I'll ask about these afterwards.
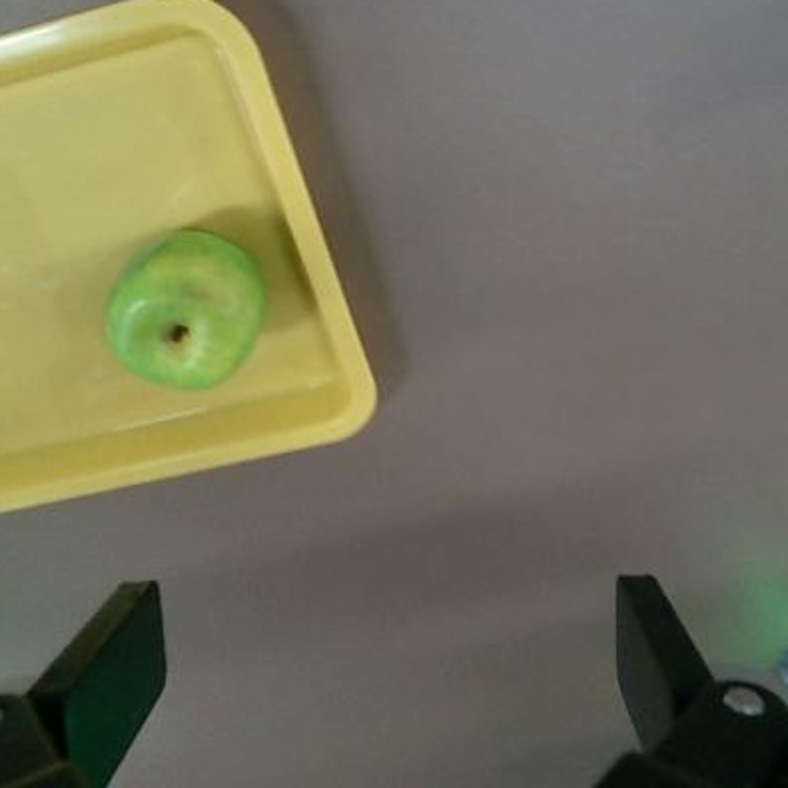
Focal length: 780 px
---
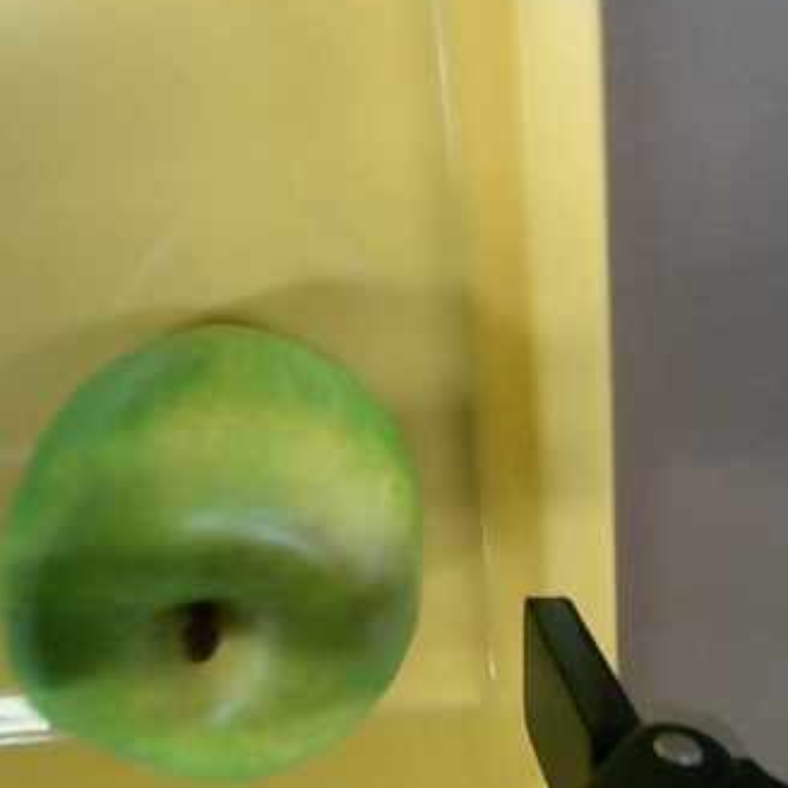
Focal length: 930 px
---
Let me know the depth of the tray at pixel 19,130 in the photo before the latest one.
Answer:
Around 15 inches.
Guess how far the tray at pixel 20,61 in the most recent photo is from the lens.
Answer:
It's about 7 inches away.
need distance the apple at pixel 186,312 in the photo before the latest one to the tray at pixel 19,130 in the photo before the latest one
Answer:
Best guess: 5 inches.
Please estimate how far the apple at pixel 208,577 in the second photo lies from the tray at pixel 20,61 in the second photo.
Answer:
Around 4 inches.
